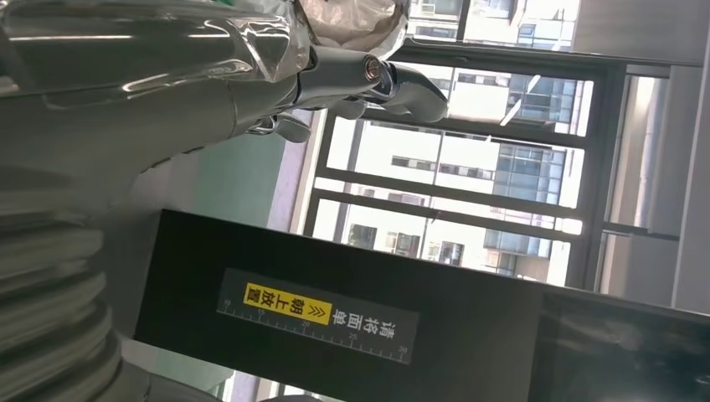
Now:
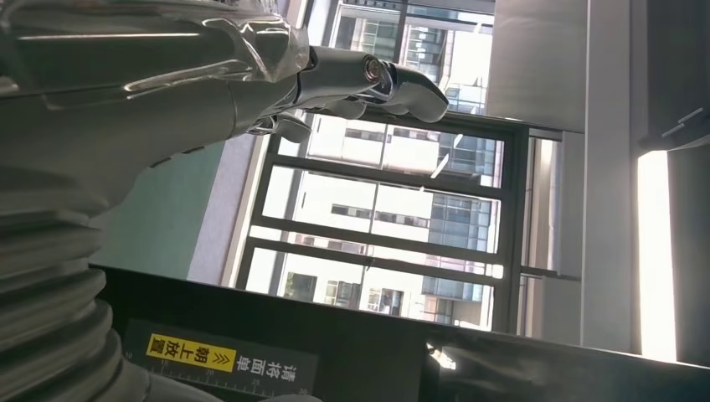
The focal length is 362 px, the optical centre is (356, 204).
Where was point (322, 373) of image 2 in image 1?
[424, 333]
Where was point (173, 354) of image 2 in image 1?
[269, 304]
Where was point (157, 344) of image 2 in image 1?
[253, 293]
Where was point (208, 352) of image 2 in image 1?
[303, 304]
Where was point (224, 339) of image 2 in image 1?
[320, 292]
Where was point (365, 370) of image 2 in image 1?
[471, 332]
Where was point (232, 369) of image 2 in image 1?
[328, 322]
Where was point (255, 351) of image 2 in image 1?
[352, 305]
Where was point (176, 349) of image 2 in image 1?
[271, 299]
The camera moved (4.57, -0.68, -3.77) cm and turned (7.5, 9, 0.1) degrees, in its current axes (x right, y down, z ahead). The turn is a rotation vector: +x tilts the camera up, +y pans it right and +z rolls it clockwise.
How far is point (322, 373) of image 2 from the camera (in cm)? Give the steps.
Match in image 1: (424, 333)
Lens distortion: small
With the camera's turn undone = (424, 333) rotated by (-7.5, -9, -0.1) degrees = (369, 386)
Shift in x = 369 - 322 = 47 px
Pixels from centre = 369 - 356 = 13 px
Depth = (focal length * move right - pixels from centre * move ahead) / shift = (362 * 4.57 - 13 * (-3.77)) / 47 = (1654.34 - (-49.01)) / 47 = 1703.35 / 47 = 36.2 cm
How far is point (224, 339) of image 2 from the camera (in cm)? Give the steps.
Match in image 1: (320, 292)
Lens distortion: small
With the camera's turn undone = (320, 292) rotated by (-7.5, -9, -0.1) degrees = (258, 348)
Shift in x = 258 - 224 = 34 px
Pixels from centre = 258 - 356 = -98 px
Depth = (focal length * move right - pixels from centre * move ahead) / shift = (362 * 4.57 - (-98) * (-3.77)) / 34 = (1654.34 - 369.46) / 34 = 1284.88 / 34 = 37.8 cm
